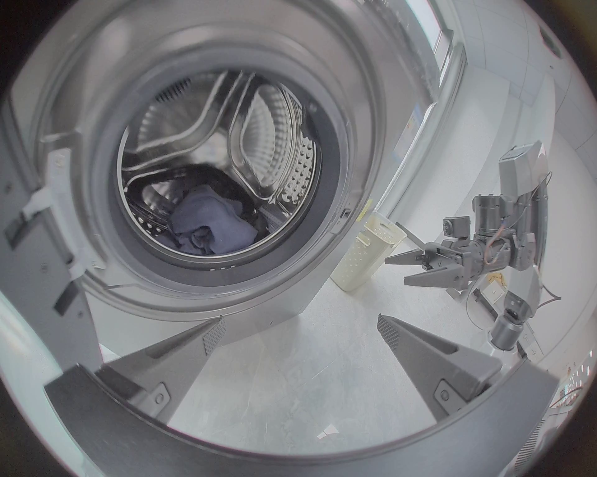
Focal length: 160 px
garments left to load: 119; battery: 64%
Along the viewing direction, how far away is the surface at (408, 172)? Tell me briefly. Estimated at 1.630 m.
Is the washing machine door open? Yes, it's open.
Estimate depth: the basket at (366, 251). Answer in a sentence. I'd estimate 0.652 m.
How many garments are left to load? 119 garments
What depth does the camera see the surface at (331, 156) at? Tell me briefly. Roughly 0.202 m.
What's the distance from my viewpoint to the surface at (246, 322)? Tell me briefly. Estimated at 0.367 m.
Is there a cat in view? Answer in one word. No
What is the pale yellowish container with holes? It is a basket standing on the floor.
